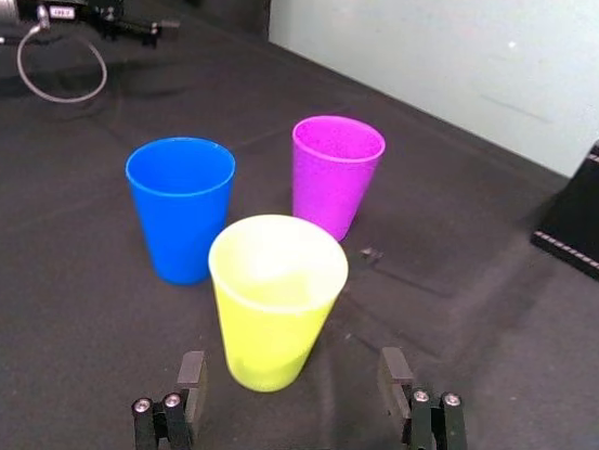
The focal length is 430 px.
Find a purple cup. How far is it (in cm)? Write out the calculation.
Location: (336, 174)
Edges: (293, 156), (367, 189)
Size in the image = sqrt((367 - 293)**2 + (189 - 156)**2) = 81 px
True size ~ 5.7 cm
Depth = focal length * true size / size in the image = 430 * 5.7 / 81 = 30.3 cm
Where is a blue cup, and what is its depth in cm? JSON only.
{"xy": [182, 206], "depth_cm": 23.3}
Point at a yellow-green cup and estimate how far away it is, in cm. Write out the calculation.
Location: (274, 297)
Edges: (227, 365), (301, 219)
Size in the image = sqrt((301 - 227)**2 + (365 - 219)**2) = 164 px
True size ~ 8.8 cm
Depth = focal length * true size / size in the image = 430 * 8.8 / 164 = 23.1 cm
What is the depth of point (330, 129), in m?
0.325
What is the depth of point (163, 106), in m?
0.490
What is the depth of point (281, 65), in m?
0.624
